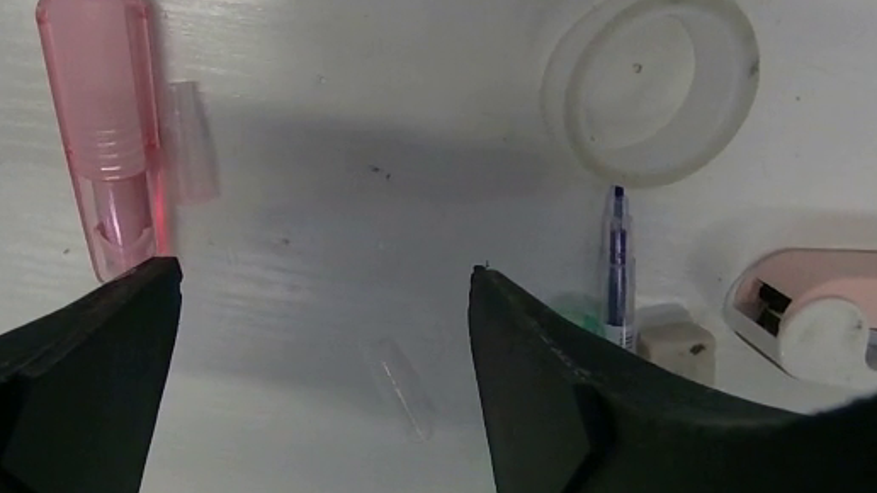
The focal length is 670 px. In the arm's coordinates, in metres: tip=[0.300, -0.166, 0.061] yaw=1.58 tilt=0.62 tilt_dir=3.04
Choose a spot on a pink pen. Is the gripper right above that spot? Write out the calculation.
Pink pen: at (96, 28)
Spot straight below the gripper: (313, 219)
Gap right in the picture ≈ -0.055 m
Gap up in the picture ≈ 0.054 m
Picture right, in the arm's axes = (cos(yaw), sin(yaw)) = (cos(1.58), sin(1.58)) = (-0.009, 1.000)
Picture up, in the arm's axes = (-sin(yaw), cos(yaw)) = (-1.000, -0.009)
Move = gap right × picture right + gap up × picture up = -0.055 × (-0.009, 1.000) + 0.054 × (-1.000, -0.009) = (-0.054, -0.055) m
Target = tip + move = (0.300, -0.166) + (-0.054, -0.055) = (0.246, -0.221) m
Length of the move = √((-0.054)² + (-0.055)²) = 0.077 m
Lined up (within 0.02 m)? 0.077 ≥ 0.02, so no
